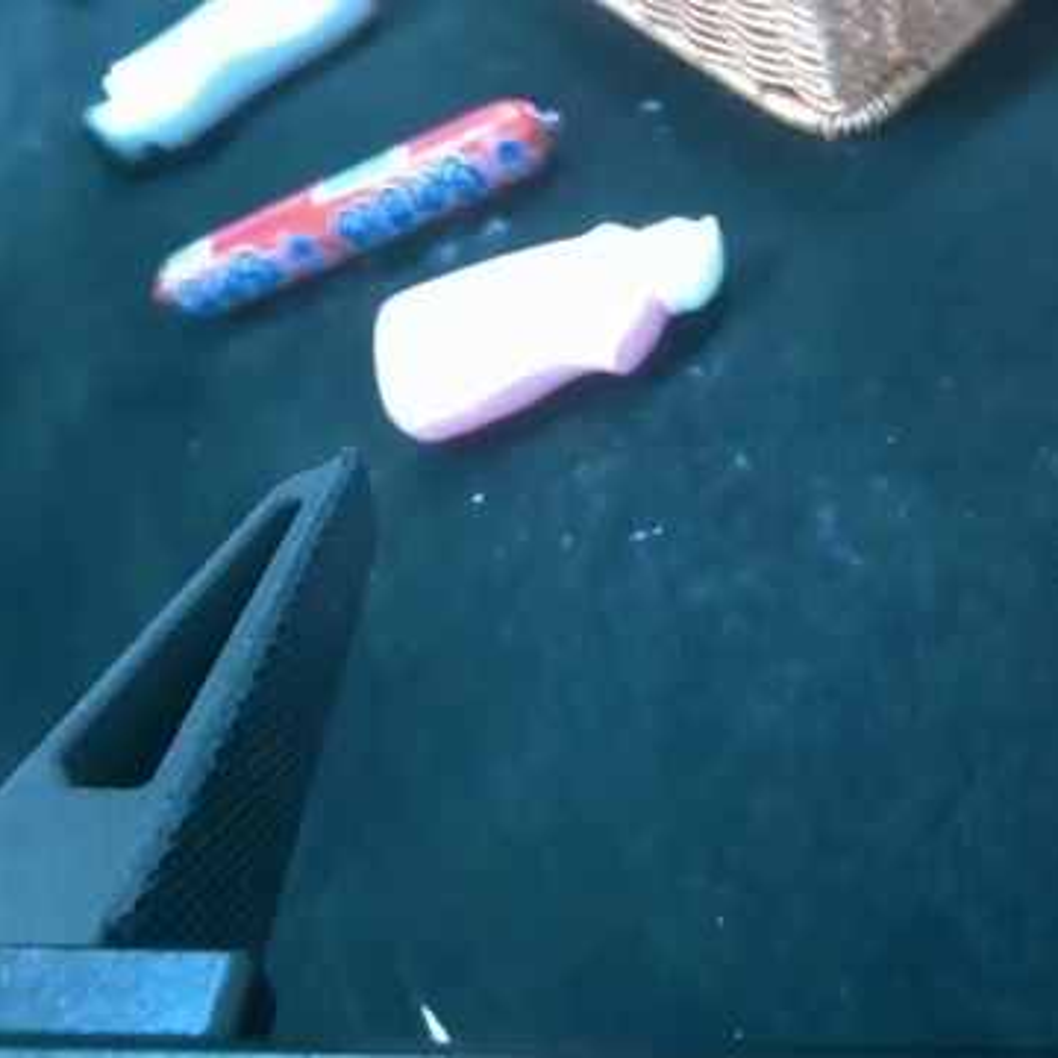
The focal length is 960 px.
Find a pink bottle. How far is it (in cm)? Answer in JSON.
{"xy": [521, 318], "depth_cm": 30.6}
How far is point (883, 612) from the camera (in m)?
0.255
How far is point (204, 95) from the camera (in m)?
0.433
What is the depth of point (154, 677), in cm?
9.3
